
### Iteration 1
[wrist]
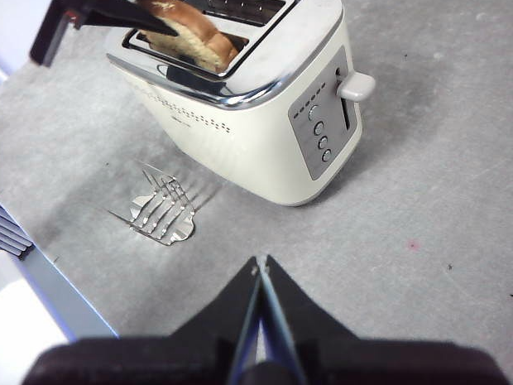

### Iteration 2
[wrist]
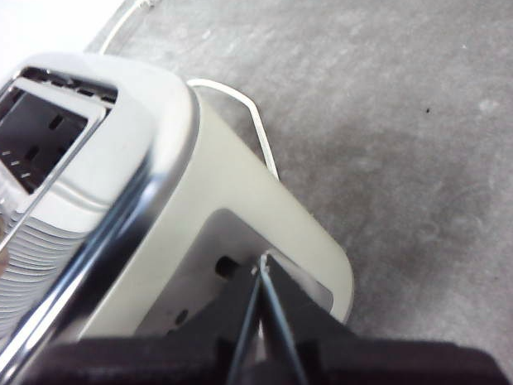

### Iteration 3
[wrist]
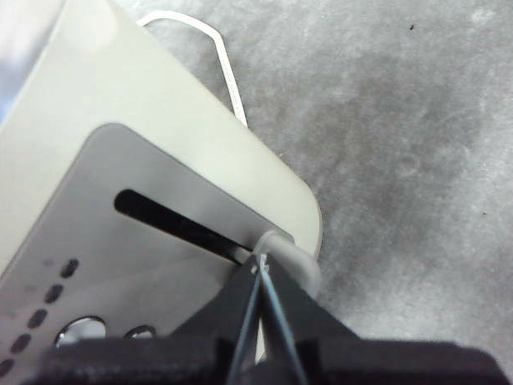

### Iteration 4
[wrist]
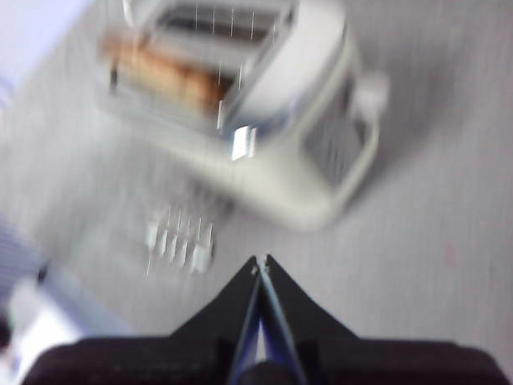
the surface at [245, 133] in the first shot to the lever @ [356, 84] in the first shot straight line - 11 cm
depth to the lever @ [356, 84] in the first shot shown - 33 cm
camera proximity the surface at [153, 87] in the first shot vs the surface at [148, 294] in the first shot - the surface at [153, 87] in the first shot
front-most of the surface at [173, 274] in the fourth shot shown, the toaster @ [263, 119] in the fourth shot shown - the toaster @ [263, 119] in the fourth shot shown
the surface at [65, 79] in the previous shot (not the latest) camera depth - 8 cm
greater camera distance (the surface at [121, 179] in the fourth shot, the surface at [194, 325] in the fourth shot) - the surface at [121, 179] in the fourth shot
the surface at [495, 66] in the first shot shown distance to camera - 43 cm
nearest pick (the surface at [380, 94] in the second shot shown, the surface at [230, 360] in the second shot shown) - the surface at [230, 360] in the second shot shown
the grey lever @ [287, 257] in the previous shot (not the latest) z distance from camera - 14 cm
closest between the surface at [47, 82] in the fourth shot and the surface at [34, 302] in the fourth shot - the surface at [34, 302] in the fourth shot
